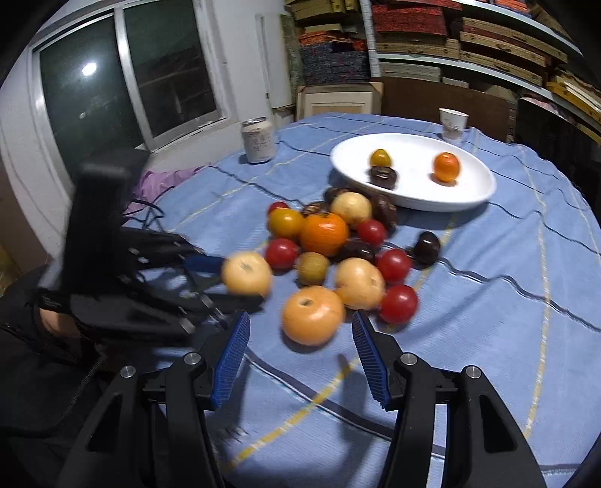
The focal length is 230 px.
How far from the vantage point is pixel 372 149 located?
378mm

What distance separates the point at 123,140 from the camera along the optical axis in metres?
0.864

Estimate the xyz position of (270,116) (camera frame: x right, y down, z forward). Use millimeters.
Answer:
(-232, -1017, 1453)

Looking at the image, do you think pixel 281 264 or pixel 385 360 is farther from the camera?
pixel 281 264

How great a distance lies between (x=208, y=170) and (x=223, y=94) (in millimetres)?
1165

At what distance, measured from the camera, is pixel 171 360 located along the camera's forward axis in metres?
0.154

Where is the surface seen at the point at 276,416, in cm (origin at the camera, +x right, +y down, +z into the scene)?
(-1.6, 9.9, 11.7)

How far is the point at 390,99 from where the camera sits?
3.699ft

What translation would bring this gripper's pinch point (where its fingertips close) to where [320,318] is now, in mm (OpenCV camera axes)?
(11, 4, 16)

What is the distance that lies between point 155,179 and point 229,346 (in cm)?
91.7

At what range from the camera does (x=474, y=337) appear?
132 mm

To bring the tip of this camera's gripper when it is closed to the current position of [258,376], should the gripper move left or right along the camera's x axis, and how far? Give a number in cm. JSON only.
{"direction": "left", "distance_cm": 3.1}

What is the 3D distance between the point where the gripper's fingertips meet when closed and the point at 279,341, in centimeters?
4.6

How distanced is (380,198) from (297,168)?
212mm

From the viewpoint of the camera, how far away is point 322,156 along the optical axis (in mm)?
420

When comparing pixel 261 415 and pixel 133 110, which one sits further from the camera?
pixel 133 110

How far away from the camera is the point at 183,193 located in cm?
39.6

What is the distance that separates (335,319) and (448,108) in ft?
4.765

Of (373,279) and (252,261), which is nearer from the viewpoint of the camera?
(373,279)

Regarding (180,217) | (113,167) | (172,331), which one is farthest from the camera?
(180,217)

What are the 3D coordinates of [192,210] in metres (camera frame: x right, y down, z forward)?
(-0.176, -0.073, 0.338)

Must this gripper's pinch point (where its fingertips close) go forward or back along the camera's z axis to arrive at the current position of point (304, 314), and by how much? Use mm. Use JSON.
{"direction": "forward", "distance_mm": 19}

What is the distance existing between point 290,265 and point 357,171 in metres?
0.205

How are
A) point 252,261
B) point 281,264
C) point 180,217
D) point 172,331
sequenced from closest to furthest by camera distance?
point 172,331
point 252,261
point 281,264
point 180,217

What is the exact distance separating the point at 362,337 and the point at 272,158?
1.407 feet

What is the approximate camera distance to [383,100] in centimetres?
116.0

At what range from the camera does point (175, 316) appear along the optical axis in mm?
122
